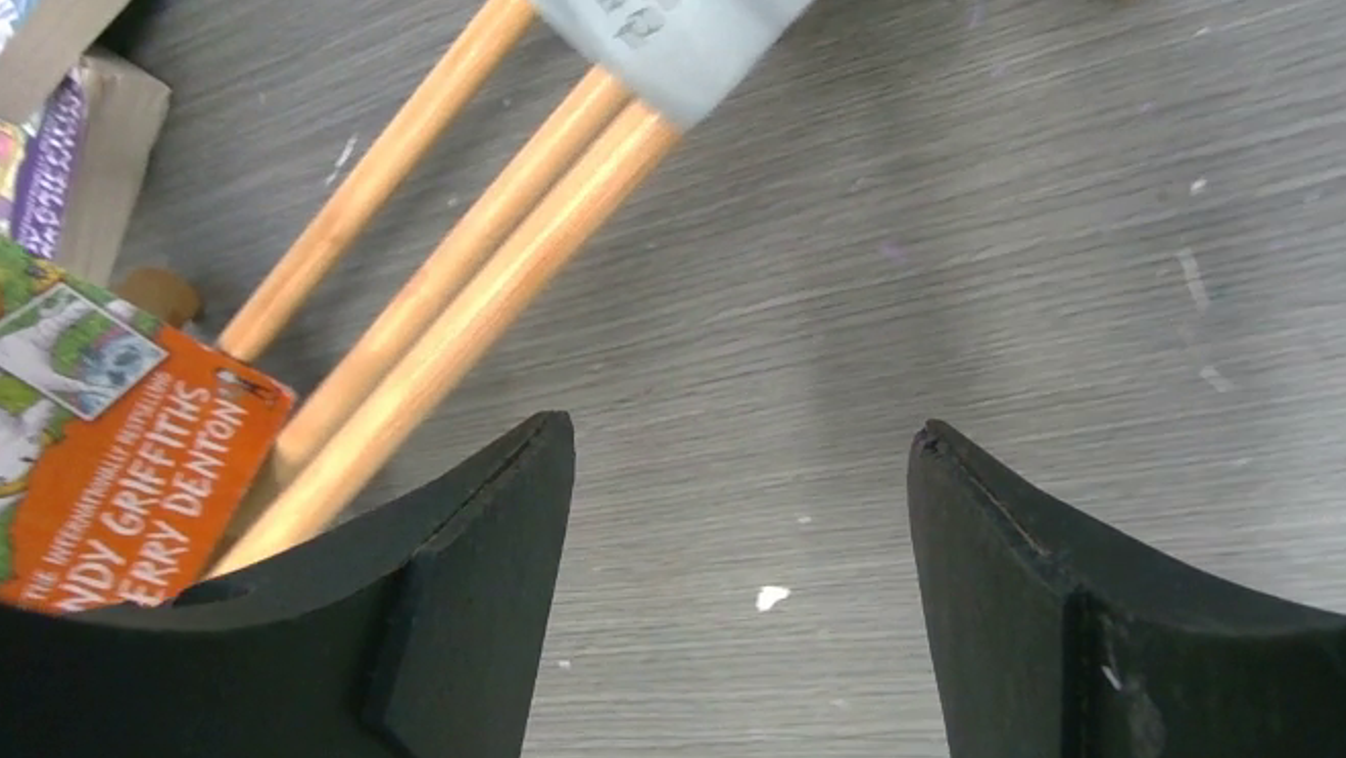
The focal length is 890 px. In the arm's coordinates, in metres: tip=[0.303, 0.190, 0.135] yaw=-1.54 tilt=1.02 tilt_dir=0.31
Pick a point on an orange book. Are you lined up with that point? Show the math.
Orange book: at (86, 430)
Going straight down, the gripper lands at: (914, 420)
Offset right in the image ≈ -0.227 m
Offset up in the image ≈ -0.002 m
Image right, in the arm's axes = (cos(yaw), sin(yaw)) = (cos(-1.54), sin(-1.54)) = (0.031, -1.000)
Image up, in the arm's axes = (-sin(yaw), cos(yaw)) = (1.000, 0.031)
Move = offset right · image right + offset up · image up = -0.227 · (0.031, -1.000) + (-0.002) · (1.000, 0.031) = (-0.009, 0.227) m
Target = tip + move = (0.303, 0.190) + (-0.009, 0.227) = (0.294, 0.417) m
Length of the move = √((-0.009)² + 0.227²) = 0.227 m
Lined up (within 0.02 m)? 0.227 ≥ 0.02, so no
